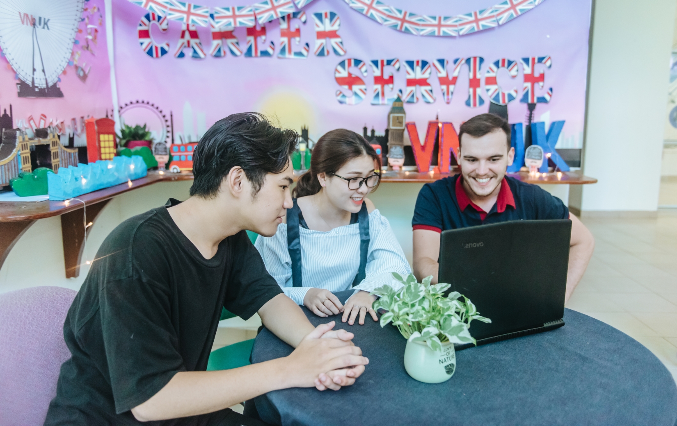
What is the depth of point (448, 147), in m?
3.594
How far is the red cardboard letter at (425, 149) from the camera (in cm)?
365.4
